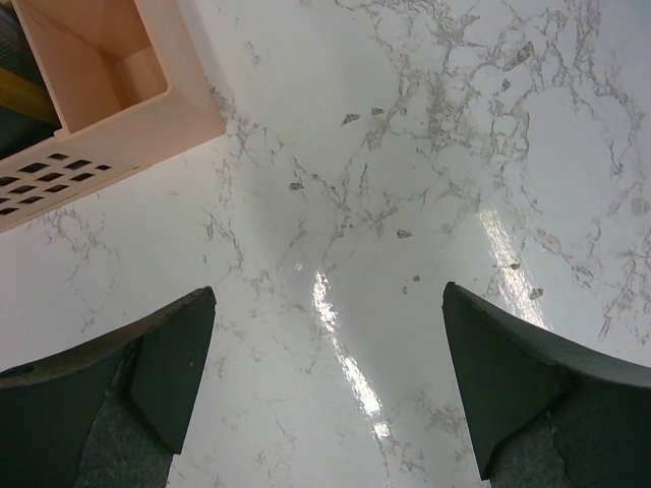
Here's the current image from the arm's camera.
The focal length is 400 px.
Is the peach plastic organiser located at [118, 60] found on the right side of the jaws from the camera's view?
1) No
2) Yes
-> 1)
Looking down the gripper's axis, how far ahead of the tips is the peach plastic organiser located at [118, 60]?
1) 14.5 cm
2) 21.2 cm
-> 2)
